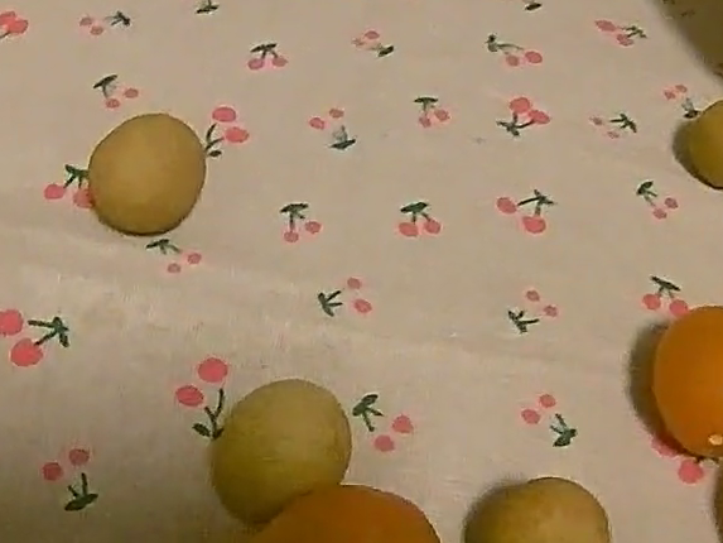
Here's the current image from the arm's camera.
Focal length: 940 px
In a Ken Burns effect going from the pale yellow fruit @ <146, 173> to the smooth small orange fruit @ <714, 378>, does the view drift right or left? right
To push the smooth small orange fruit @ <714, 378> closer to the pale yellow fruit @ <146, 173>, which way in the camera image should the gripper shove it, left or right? left
